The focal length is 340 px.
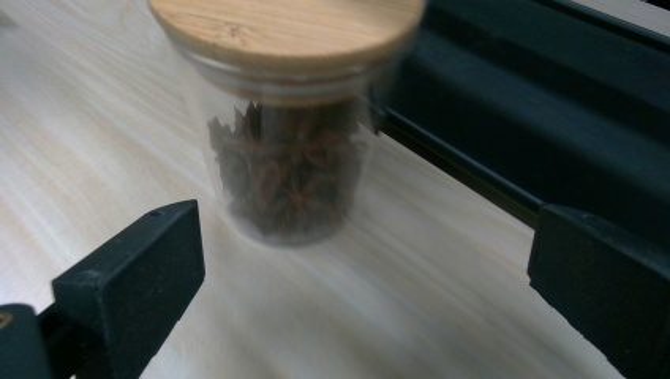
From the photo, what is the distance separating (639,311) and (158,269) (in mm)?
91

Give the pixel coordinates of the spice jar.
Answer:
(288, 119)

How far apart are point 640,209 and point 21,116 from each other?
0.959 ft

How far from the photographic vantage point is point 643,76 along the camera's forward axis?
216 millimetres

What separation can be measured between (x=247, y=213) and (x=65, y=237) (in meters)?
0.07

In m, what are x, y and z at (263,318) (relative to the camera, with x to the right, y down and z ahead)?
(-0.025, 0.046, 0.121)

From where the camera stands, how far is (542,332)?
0.13 m

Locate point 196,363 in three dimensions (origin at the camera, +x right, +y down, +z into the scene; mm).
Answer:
(-45, 57, 111)

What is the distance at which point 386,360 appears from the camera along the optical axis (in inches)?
4.59

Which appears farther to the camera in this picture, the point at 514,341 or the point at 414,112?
the point at 414,112

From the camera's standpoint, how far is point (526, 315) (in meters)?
0.13

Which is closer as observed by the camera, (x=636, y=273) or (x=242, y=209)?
(x=636, y=273)

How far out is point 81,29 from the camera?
0.691 feet

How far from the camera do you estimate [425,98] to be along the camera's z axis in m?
0.18

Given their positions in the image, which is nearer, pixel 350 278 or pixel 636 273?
pixel 636 273

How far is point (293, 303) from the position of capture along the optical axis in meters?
0.12

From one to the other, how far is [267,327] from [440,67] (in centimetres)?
16.8

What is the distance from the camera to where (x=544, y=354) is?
0.12 meters
